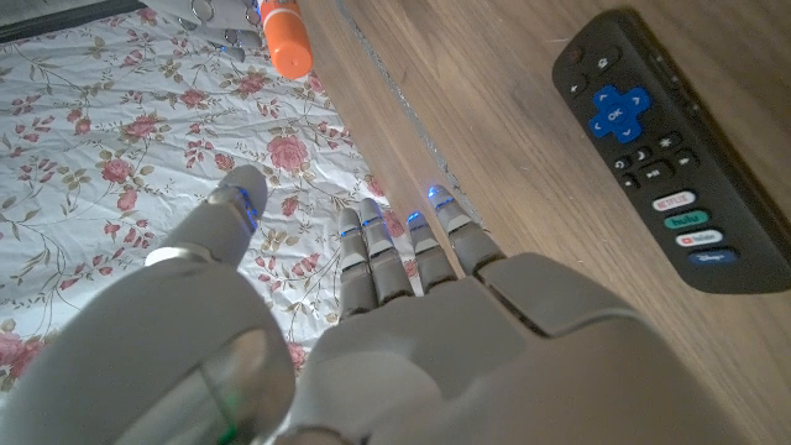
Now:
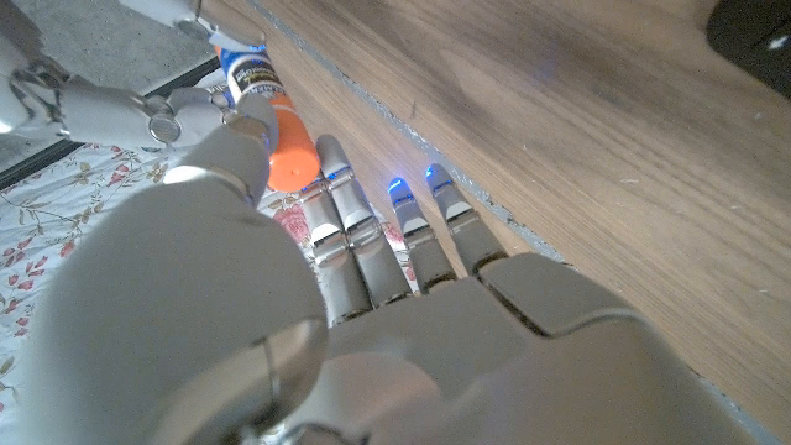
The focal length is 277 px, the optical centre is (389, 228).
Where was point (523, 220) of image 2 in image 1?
[465, 189]
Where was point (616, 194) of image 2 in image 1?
[517, 177]
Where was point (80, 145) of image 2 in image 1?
[98, 18]
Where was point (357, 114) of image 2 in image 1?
[362, 67]
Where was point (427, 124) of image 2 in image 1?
[412, 91]
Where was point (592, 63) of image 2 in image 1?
[512, 75]
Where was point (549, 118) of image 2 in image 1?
[487, 108]
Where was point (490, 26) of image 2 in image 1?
[460, 26]
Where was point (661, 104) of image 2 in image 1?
[543, 116]
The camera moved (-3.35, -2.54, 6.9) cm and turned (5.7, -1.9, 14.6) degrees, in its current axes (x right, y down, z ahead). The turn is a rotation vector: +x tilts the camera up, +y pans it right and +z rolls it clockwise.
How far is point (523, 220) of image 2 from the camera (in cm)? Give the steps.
In image 1: (465, 189)
Lens distortion: small
With the camera's turn undone = (465, 189) rotated by (-5.7, 1.9, -14.6) degrees = (465, 197)
Disparity in x = 465 − 523 = -58 px
Pixels from centre = 465 − 389 = 76 px
Depth = (focal length × move right − pixels from centre × move ahead) ÷ disparity = (277 × (-3.35) − 76 × 6.9) ÷ (-58) = (-927.95 − 524.4) ÷ (-58) = -1452.35 ÷ (-58) = 25.0 cm
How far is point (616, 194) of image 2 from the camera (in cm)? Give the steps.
In image 1: (517, 177)
Lens distortion: small
With the camera's turn undone = (517, 177) rotated by (-5.7, 1.9, -14.6) degrees = (512, 173)
Disparity in x = 512 − 616 = -104 px
Pixels from centre = 512 − 389 = 123 px
Depth = (focal length × move right − pixels from centre × move ahead) ÷ disparity = (277 × (-3.35) − 123 × 6.9) ÷ (-104) = (-927.95 − 848.7) ÷ (-104) = -1776.65 ÷ (-104) = 17.1 cm
